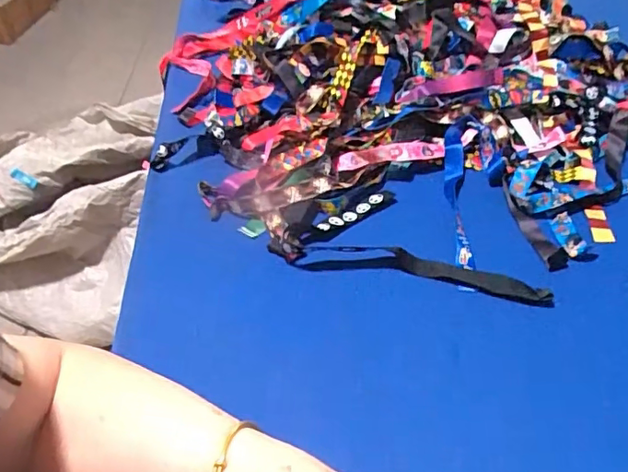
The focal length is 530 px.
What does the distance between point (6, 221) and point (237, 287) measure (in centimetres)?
110.9

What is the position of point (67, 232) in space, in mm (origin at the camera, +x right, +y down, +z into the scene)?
(-543, -7, 1178)

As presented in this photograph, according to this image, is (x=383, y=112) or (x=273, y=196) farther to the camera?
(x=383, y=112)

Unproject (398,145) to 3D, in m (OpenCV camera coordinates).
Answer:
(0.094, -0.102, 0.598)

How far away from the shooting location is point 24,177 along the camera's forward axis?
135.4 centimetres

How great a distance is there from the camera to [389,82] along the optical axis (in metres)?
0.69

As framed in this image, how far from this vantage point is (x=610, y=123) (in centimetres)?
63.7

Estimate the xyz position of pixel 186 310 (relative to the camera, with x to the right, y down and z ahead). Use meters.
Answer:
(-0.123, 0.072, 0.517)

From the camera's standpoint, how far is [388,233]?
0.54m

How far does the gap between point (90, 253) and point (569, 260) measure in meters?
1.08

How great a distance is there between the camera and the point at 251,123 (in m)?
0.66

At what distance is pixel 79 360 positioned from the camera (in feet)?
1.19

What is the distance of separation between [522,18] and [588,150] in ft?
0.72

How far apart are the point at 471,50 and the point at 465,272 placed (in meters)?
0.34

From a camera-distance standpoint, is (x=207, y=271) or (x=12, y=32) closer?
(x=207, y=271)

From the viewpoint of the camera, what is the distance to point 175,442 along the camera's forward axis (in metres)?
0.33

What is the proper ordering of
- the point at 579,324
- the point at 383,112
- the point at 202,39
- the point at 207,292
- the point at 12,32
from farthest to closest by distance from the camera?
the point at 12,32 → the point at 202,39 → the point at 383,112 → the point at 207,292 → the point at 579,324

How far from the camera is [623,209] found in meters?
0.57

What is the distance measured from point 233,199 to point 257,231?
0.04 m

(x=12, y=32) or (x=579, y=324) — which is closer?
(x=579, y=324)

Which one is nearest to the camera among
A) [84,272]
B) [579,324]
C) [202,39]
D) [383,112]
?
[579,324]

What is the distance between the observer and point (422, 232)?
539 millimetres

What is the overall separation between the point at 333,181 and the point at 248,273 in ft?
0.45
